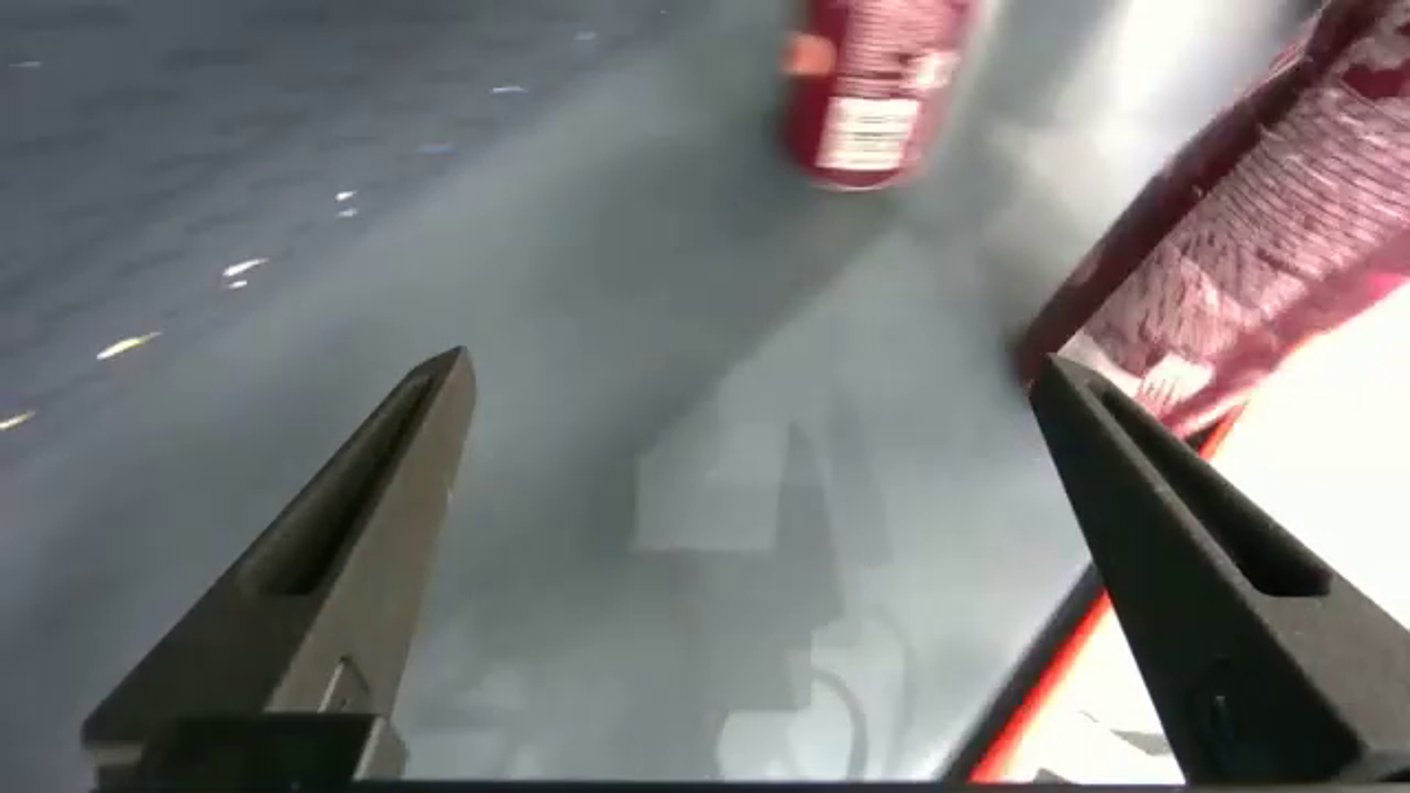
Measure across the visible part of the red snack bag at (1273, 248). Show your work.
Real span ≈ 5.5 cm
Endpoints: (1178, 154), (1345, 320)
Apparent span = √((1345 − 1178)² + (320 − 154)²) = 235 px
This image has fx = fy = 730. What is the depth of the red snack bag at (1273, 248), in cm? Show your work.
Depth = focal length × real span ÷ apparent span = 730 × 5.5 ÷ 235 = 17.1 cm
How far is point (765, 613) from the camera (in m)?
0.232
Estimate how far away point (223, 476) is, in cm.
25.1
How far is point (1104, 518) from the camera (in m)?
0.104
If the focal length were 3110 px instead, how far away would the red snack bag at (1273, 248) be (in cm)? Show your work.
Depth = focal length × real span ÷ apparent span = 3110 × 5.5 ÷ 235 = 72.8 cm
